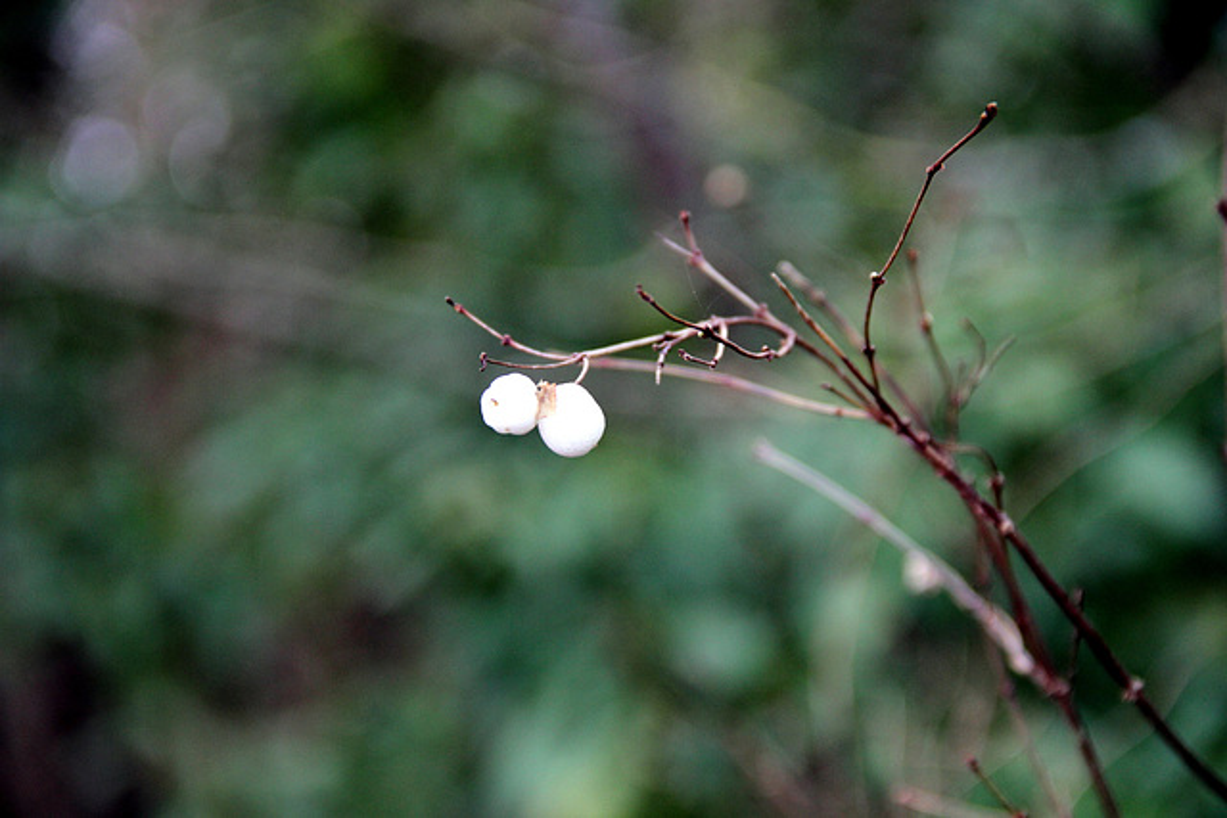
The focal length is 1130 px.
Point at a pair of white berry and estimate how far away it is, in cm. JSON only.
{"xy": [545, 412], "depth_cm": 18.1}
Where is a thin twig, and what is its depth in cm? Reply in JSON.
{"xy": [915, 552], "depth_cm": 20.5}
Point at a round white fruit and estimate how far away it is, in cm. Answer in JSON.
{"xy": [570, 420], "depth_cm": 17.8}
